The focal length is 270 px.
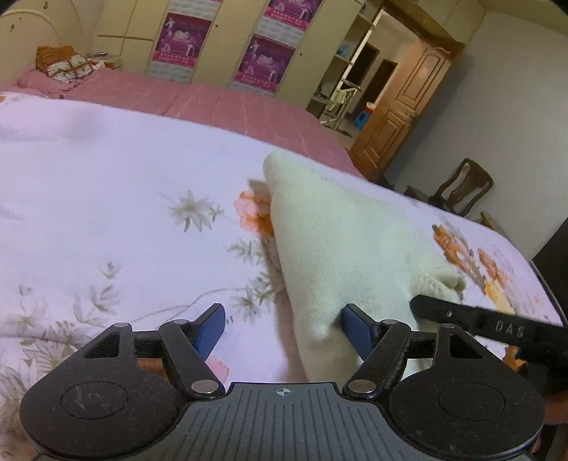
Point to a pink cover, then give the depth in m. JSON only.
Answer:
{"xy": [212, 102], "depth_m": 1.348}

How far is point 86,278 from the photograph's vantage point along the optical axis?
0.462ft

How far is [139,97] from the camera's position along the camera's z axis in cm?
117.5

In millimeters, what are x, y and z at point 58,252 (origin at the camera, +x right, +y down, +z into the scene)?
(-169, 13, 145)

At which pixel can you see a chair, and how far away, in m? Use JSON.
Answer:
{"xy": [463, 191], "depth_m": 2.096}

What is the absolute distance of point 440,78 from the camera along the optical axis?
7.073 feet

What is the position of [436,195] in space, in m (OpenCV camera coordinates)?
(1.522, -0.373, 2.334)

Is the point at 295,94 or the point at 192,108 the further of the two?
the point at 295,94

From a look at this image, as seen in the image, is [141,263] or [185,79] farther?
[185,79]

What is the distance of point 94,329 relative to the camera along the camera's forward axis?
0.121m

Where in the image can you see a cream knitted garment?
(338,241)

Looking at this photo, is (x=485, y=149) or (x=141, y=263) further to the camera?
(x=485, y=149)

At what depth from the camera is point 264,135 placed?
4.036ft

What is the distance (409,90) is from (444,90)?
17.43 inches

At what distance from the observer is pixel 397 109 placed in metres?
2.812

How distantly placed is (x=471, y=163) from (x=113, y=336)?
9.097ft

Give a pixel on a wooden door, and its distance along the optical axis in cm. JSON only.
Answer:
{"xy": [402, 116], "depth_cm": 271.4}

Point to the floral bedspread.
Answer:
(105,198)

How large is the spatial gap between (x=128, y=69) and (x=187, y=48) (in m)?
0.548

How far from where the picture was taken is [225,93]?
1561 millimetres

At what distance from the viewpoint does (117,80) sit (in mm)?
1307

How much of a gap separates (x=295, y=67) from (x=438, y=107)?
1690 millimetres

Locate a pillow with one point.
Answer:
(62, 66)
